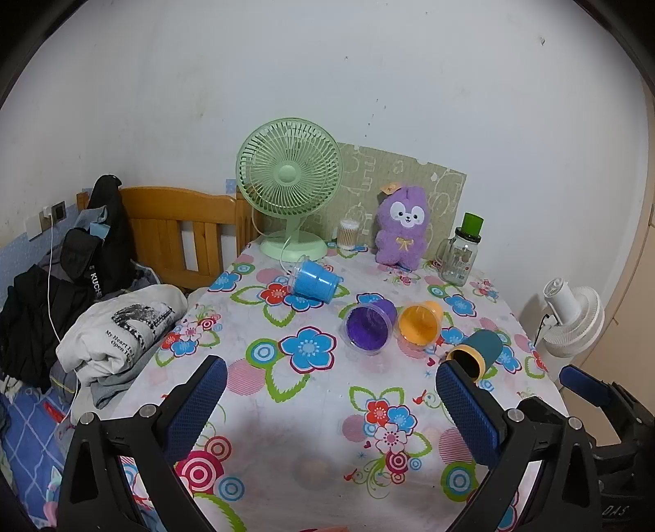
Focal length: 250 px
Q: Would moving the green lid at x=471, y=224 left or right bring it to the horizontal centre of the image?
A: left
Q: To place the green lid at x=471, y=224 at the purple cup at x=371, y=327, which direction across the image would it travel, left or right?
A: left
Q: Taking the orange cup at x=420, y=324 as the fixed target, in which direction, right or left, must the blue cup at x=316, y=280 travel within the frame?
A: right
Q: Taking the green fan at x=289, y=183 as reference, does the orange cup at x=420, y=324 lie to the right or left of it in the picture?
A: right
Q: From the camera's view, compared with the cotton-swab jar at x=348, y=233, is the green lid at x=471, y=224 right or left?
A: right
